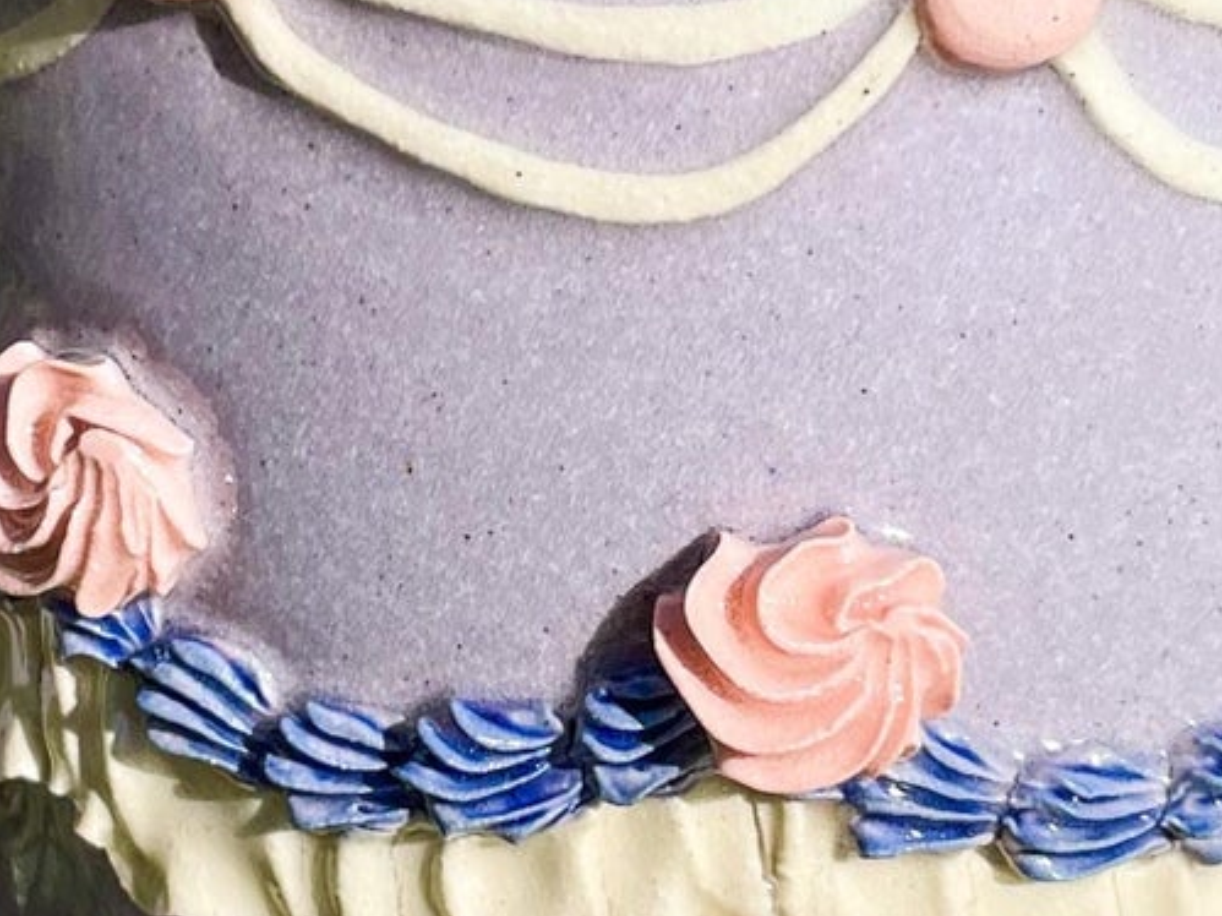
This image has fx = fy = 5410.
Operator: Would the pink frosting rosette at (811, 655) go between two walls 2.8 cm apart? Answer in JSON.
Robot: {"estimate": true}
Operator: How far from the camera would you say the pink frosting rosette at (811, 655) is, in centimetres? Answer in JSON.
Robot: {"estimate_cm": 24.0}
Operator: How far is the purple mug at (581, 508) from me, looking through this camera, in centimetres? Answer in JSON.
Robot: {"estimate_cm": 24.2}
